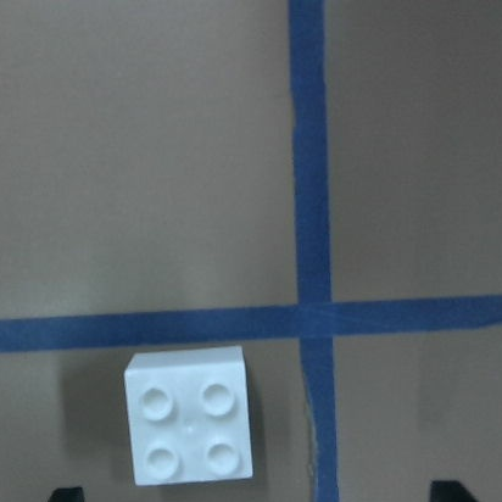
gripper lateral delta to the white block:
0.7 inches left
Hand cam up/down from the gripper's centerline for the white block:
up
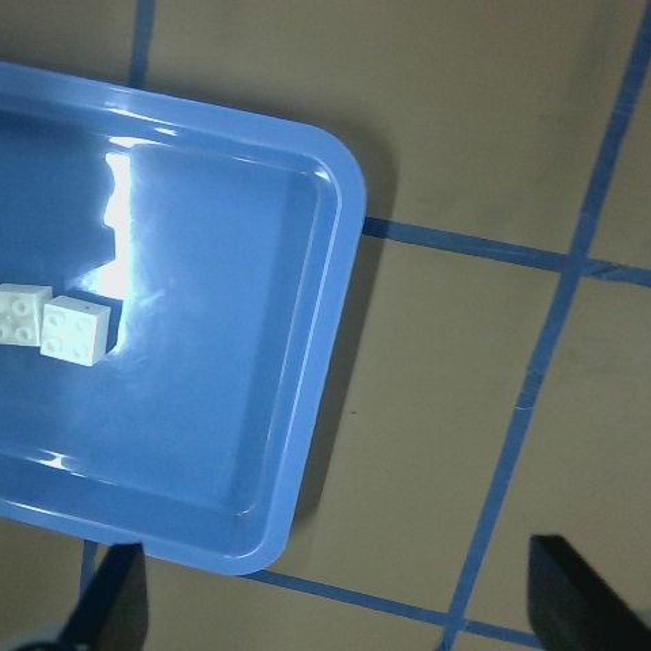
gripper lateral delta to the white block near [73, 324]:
5.2 inches left
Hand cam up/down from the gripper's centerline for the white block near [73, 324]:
up
